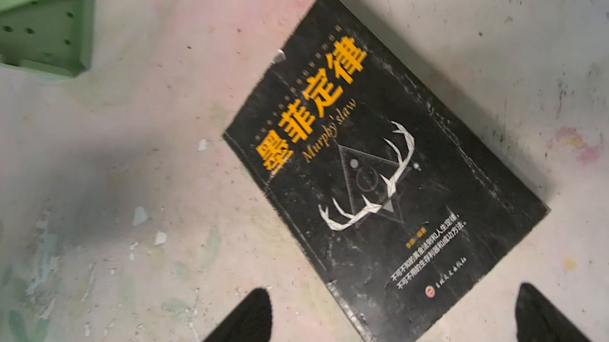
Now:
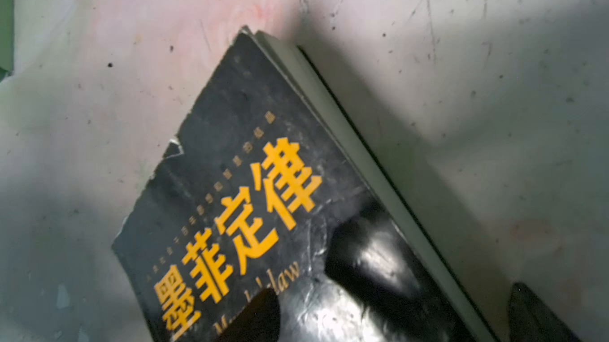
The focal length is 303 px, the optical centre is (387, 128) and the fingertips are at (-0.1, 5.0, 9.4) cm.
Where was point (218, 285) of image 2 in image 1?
[305, 129]
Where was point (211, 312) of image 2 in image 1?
[301, 147]
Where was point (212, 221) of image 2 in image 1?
[301, 94]
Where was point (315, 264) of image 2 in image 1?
[363, 97]
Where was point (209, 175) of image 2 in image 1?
[299, 68]
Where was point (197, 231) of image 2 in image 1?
[290, 103]
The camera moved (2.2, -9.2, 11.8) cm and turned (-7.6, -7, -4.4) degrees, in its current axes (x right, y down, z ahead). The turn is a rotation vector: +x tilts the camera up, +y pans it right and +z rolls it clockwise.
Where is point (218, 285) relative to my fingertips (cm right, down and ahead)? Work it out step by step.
Same point in image 1: (305, 129)
Lens distortion: small
With the camera's turn undone = (305, 129) rotated by (7.6, 7, 4.4) degrees = (345, 84)
Parallax in y = 84 - 285 = -201 px
Pixels from centre = 84 - 128 = -44 px
Depth = (focal length * move down - pixels from centre * move ahead) / parallax = (303 * (-9.2) - (-44) * 11.8) / (-201) = (-2787.6 - (-519.2)) / (-201) = -2268.4 / (-201) = 11.3 cm
Right of the camera ≈ -6.3 cm
Down from the camera ≈ 5.5 cm
From the fingertips = (right, down, depth) - fingertips = (-6.3, 5.5, 11.3) - (-0.1, 5.0, 9.4) = (-6.2, 0.5, 1.9) cm
Between the fingers? no
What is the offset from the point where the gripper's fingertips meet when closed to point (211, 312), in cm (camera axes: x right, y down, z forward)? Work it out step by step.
Same point in image 1: (301, 147)
Lens distortion: small
With the camera's turn undone = (301, 147) rotated by (7.6, 7, 4.4) degrees = (340, 102)
Parallax in y = 102 - 312 = -210 px
Pixels from centre = 102 - 128 = -26 px
Depth = (focal length * move down - pixels from centre * move ahead) / parallax = (303 * (-9.2) - (-26) * 11.8) / (-210) = (-2787.6 - (-306.8)) / (-210) = -2480.8 / (-210) = 11.8 cm
Right of the camera ≈ -6.9 cm
Down from the camera ≈ 6.7 cm
From the fingertips = (right, down, depth) - fingertips = (-6.9, 6.7, 11.8) - (-0.1, 5.0, 9.4) = (-6.8, 1.7, 2.4) cm
Between the fingers? no
